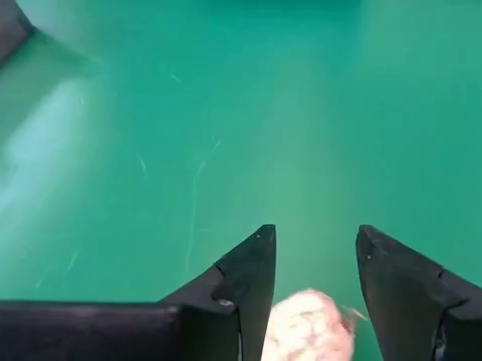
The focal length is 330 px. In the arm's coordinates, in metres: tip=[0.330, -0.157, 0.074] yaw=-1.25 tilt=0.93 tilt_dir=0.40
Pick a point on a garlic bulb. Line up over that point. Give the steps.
Garlic bulb: pixel (300, 328)
Spot straight below the gripper: (312, 298)
Offset right in the image: about -0.006 m
Offset up in the image: about -0.020 m
Image right, in the arm's axes = (cos(yaw), sin(yaw)) = (cos(-1.25), sin(-1.25)) = (0.315, -0.949)
Image up, in the arm's axes = (-sin(yaw), cos(yaw)) = (0.949, 0.315)
Move = offset right * image right + offset up * image up = -0.006 * (0.315, -0.949) + (-0.020) * (0.949, 0.315) = (-0.021, -0.001) m
Goal = tip + move = (0.330, -0.157) + (-0.021, -0.001) = (0.309, -0.158) m
Distance to move = sqrt((-0.021)^2 + (-0.001)^2) = 0.021 m
Lined up before moving (within 0.02 m)? 0.021 >= 0.02, so no
